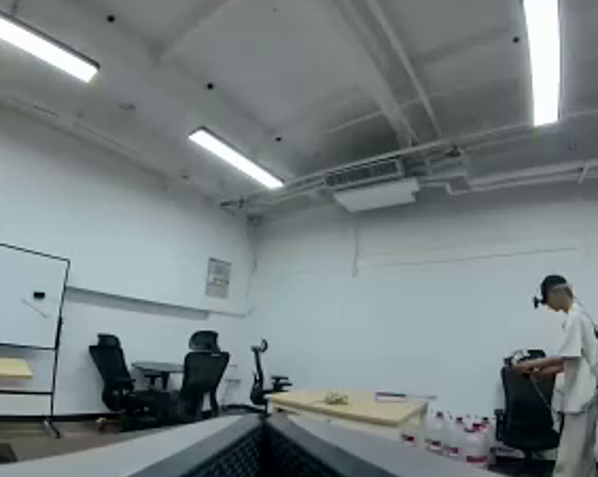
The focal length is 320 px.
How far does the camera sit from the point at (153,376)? 3.07 metres
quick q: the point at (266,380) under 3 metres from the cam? no
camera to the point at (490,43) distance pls 2.37 metres
